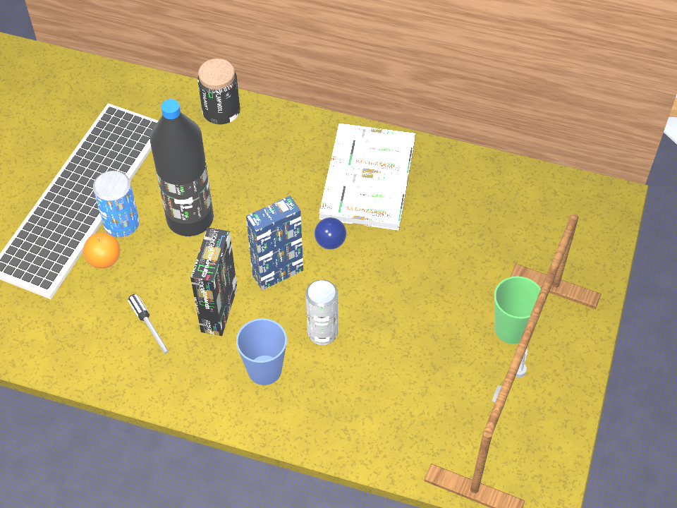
- i need the depth for the cup seen at (514, 303)
Measure in metres. Digits only.
= 2.0
- Estimate depth: the jar seen at (218, 91). Measure in metres. Digits only.
= 2.3
- Need the camera-distance difference: point (350, 497) minus the screwdriver seen at (144, 317). Measure in metres. Digits only.
= 0.6
- How far off is the keyboard seen at (74, 202) from whoever took this picture, in metres? Digits only.
= 2.2
- Please compute the straight-line distance between the jar seen at (218, 91) and point (284, 267). Measure in metres. Digits only.
= 0.4
- How far into the scene is point (284, 267), counting from the camera, in metres? Digits only.
= 2.1
- So how far away from us is point (204, 146) in this picture, in metres? Digits only.
= 2.3
- At what distance from the camera does point (380, 272) appear, in metres? Digits only.
= 2.1
